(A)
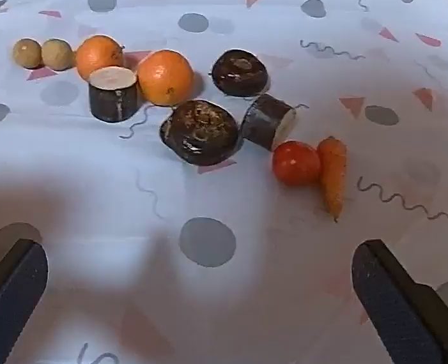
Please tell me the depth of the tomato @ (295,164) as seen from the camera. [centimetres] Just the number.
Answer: 23.4
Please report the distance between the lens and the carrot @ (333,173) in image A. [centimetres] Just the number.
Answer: 23.7
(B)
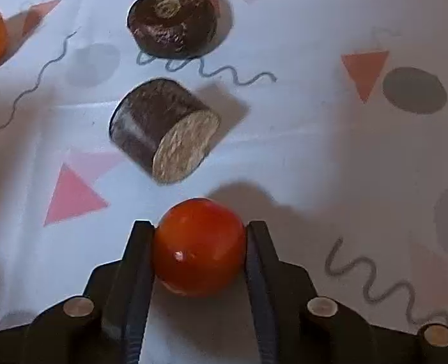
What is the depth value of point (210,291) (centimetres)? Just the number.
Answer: 11.7
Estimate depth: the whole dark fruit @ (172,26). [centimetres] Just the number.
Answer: 16.2
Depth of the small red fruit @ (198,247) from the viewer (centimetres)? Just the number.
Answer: 11.1
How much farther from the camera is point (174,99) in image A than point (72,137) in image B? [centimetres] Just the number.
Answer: 11.2
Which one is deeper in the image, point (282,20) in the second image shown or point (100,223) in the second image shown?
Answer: point (282,20) in the second image shown
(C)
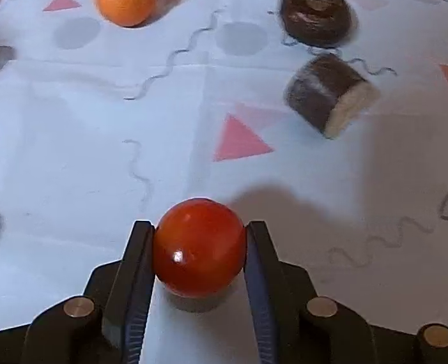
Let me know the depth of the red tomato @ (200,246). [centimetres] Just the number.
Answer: 11.1
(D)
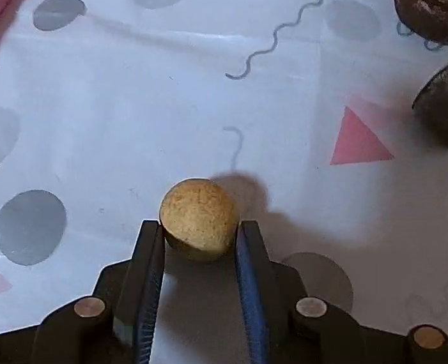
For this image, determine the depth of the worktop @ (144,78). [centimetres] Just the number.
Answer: 16.6
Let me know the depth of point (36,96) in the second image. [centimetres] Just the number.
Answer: 17.4
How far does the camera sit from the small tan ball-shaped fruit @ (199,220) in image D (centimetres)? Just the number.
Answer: 11.6
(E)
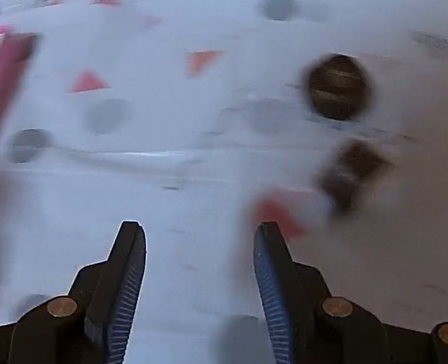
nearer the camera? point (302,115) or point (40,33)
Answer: point (302,115)
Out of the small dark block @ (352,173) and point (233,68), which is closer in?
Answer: small dark block @ (352,173)
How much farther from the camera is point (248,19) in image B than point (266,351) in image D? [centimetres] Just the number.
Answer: 11.1
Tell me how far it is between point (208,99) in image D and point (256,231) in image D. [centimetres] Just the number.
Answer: 6.7
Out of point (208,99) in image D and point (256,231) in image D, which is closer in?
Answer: point (256,231) in image D
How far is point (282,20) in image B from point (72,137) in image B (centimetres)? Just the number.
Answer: 11.7
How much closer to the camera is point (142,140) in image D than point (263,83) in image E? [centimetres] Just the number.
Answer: 9.9
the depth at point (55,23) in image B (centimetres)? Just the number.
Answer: 20.1
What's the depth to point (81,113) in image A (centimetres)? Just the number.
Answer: 26.8
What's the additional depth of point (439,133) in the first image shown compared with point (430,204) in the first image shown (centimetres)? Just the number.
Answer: 5.3
